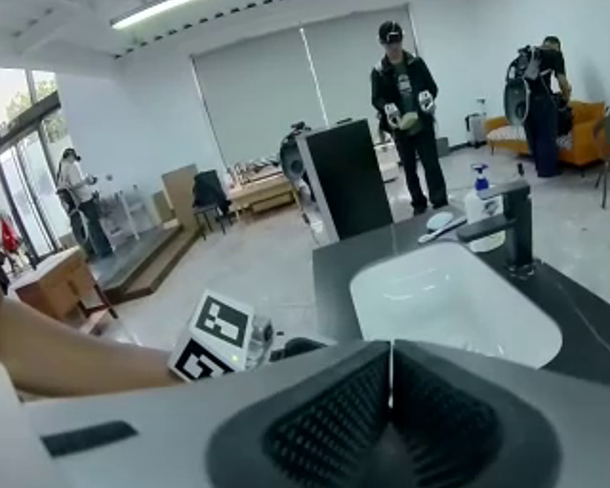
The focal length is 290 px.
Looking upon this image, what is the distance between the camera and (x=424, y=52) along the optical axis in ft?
11.19

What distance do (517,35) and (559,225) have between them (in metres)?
2.86

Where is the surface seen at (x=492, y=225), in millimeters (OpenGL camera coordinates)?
(332, 26, -442)

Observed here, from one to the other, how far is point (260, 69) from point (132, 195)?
8.333 ft

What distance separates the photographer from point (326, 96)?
156.86 inches

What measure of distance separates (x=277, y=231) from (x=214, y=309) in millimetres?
3038

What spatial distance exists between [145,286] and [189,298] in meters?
0.64

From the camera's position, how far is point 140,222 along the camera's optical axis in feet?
13.78

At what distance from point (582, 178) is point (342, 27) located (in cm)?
378.5

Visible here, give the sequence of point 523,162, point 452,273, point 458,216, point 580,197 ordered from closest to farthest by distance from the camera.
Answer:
point 452,273, point 458,216, point 580,197, point 523,162

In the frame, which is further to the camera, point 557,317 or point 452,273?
point 452,273

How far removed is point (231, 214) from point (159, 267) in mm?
1378

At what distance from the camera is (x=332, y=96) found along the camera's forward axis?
3982 millimetres

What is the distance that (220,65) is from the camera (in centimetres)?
386.4

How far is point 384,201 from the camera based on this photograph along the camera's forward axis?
155.1 cm

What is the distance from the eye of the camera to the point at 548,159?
2014mm

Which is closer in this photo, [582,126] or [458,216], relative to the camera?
[458,216]

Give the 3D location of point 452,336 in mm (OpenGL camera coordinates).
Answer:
(259, -178, -476)

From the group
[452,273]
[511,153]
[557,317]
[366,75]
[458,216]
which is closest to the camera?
[557,317]

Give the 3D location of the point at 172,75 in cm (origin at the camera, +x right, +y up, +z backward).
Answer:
(-207.4, 236.1, -386.2)

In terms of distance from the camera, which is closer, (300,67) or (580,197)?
(580,197)

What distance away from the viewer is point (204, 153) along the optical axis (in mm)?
4323

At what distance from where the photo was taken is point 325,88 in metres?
3.94
